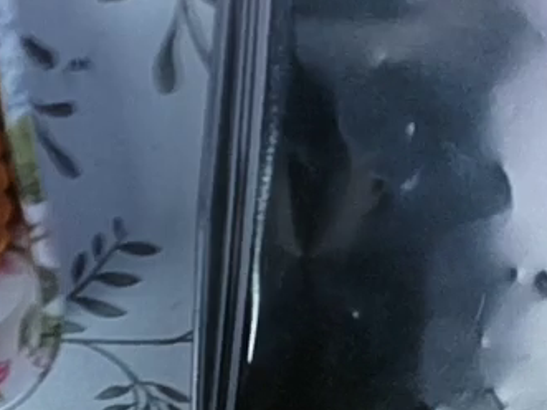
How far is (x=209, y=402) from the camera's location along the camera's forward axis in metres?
0.092

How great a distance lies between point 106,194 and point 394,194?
0.044 m

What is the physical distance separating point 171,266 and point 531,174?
0.061 m

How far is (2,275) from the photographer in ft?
0.264

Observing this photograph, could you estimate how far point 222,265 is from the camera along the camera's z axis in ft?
0.283

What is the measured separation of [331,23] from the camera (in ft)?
0.259

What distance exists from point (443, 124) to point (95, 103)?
0.173 ft

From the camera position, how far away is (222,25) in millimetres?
77

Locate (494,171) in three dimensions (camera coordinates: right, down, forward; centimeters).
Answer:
(3.6, -0.5, 8.7)

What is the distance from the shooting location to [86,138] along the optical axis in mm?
80

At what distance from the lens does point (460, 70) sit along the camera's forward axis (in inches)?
3.23

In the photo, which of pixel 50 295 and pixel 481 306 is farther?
pixel 481 306

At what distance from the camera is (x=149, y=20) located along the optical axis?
0.253 feet

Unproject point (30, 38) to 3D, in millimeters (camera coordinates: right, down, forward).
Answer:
(-35, -25, 75)

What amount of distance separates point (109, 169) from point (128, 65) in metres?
0.016

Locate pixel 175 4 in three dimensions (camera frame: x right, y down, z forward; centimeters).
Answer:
(-1.4, -2.9, 7.7)

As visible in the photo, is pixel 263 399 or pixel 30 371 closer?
pixel 30 371

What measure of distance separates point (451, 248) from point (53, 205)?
63 millimetres

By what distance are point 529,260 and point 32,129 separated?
0.081 metres

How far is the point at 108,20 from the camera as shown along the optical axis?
0.249 feet
